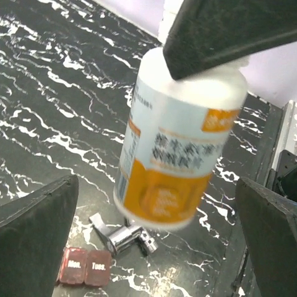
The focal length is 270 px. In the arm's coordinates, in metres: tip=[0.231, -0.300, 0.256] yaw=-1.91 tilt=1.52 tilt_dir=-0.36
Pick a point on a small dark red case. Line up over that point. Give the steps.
Small dark red case: at (84, 268)
Going straight down, the gripper lands at: (155, 183)
Gap right in the picture ~ -0.016 m
Gap up in the picture ~ 0.002 m
Picture right, in the arm's axes = (cos(yaw), sin(yaw)) = (cos(-1.91), sin(-1.91)) = (-0.333, -0.943)
Picture up, in the arm's axes = (-sin(yaw), cos(yaw)) = (0.943, -0.333)
Move = gap right * picture right + gap up * picture up = -0.016 * (-0.333, -0.943) + 0.002 * (0.943, -0.333) = (0.007, 0.014) m
Target = tip + move = (0.231, -0.300) + (0.007, 0.014) = (0.238, -0.286) m
Length of the move = sqrt(0.007**2 + 0.014**2) = 0.016 m
Lined up before moving (within 0.02 m)? 0.016 < 0.02, so yes
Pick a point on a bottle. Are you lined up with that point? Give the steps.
Bottle: at (175, 155)
Going straight down, the gripper lands at: (155, 183)
Gap right in the picture ~ -0.005 m (as if seen from straight overhead; perspective puts the point's pixel right of the landing spot)
Gap up in the picture ~ -0.011 m (as if seen from straight overhead; perspective puts the point's pixel above the landing spot)
Picture right, in the arm's axes = (cos(yaw), sin(yaw)) = (cos(-1.91), sin(-1.91)) = (-0.333, -0.943)
Picture up, in the arm's axes = (-sin(yaw), cos(yaw)) = (0.943, -0.333)
Move = gap right * picture right + gap up * picture up = -0.005 * (-0.333, -0.943) + (-0.011) * (0.943, -0.333) = (-0.009, 0.008) m
Target = tip + move = (0.231, -0.300) + (-0.009, 0.008) = (0.222, -0.292) m
Length of the move = sqrt((-0.009)**2 + 0.008**2) = 0.012 m
Lined up (within 0.02 m)? 0.012 < 0.02, so yes
